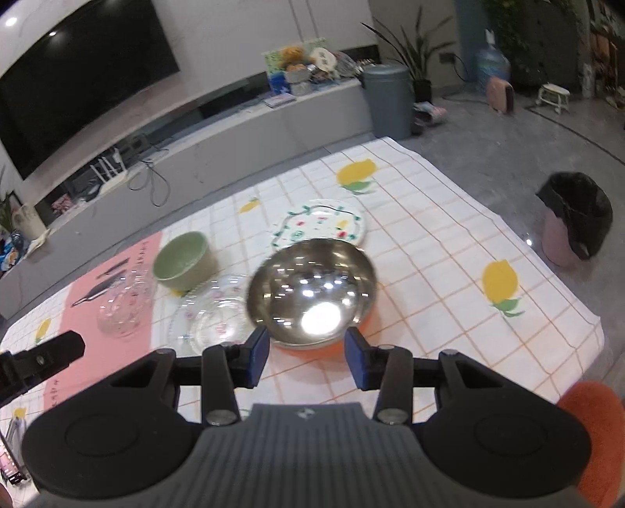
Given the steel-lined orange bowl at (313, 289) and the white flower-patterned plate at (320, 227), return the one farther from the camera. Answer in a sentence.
When the steel-lined orange bowl at (313, 289) and the white flower-patterned plate at (320, 227) are compared by camera distance, the farther is the white flower-patterned plate.

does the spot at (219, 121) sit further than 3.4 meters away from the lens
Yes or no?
No

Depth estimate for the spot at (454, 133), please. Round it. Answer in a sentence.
Along the camera's viewing axis, the spot at (454, 133) is 1.34 meters out.

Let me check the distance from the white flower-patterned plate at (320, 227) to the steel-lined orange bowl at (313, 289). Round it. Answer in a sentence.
In the real scene, the white flower-patterned plate at (320, 227) and the steel-lined orange bowl at (313, 289) are separated by 0.15 meters, point to point.

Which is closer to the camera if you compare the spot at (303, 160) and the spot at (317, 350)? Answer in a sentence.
The nearer to the camera, of the spot at (303, 160) and the spot at (317, 350), is the spot at (317, 350).

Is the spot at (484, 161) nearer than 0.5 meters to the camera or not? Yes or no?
No

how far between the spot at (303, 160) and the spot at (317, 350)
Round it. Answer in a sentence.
In the real scene, the spot at (303, 160) and the spot at (317, 350) are separated by 1.40 meters, point to point.

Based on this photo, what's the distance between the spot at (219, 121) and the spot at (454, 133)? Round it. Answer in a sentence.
Measured in 3D, the distance from the spot at (219, 121) to the spot at (454, 133) is 1.30 meters.

